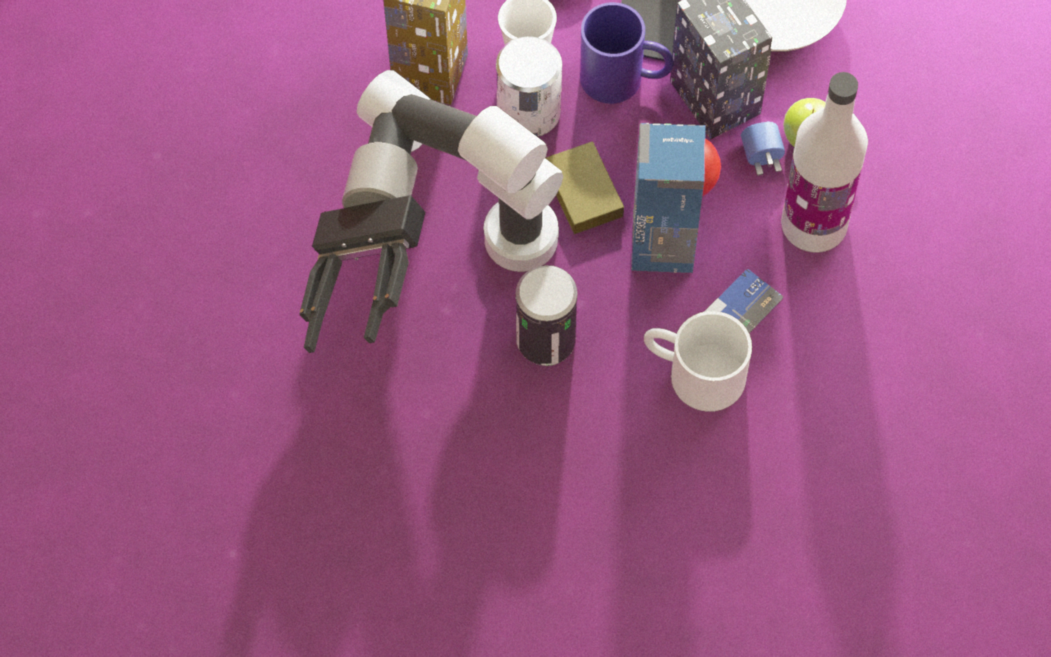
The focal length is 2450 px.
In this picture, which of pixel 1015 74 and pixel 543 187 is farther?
pixel 1015 74

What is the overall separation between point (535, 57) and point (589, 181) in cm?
15.4

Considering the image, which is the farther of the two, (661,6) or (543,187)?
(661,6)

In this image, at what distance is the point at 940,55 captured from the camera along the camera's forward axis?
114.30 inches

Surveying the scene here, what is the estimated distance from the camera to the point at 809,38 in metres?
2.895

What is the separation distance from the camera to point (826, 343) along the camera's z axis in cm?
273.9

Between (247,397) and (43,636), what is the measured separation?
34.4 cm

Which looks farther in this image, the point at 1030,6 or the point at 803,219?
the point at 1030,6

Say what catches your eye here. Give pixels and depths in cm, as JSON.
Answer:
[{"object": "charger", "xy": [763, 145], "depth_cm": 280.9}, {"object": "box", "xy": [585, 188], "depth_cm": 279.9}]

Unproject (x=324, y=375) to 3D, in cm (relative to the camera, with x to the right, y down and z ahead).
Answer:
(-22.3, 5.2, 272.4)

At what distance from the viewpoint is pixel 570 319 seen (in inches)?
104.16

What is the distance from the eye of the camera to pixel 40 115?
287.3 cm

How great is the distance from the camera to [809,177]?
8.697ft

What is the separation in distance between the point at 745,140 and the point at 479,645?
67.1 centimetres

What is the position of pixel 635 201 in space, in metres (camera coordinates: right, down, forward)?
(0.121, -0.138, 2.676)

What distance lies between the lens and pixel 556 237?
9.076 feet

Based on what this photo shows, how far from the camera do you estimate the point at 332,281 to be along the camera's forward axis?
2.619 meters

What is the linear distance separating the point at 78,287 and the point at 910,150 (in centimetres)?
96.8
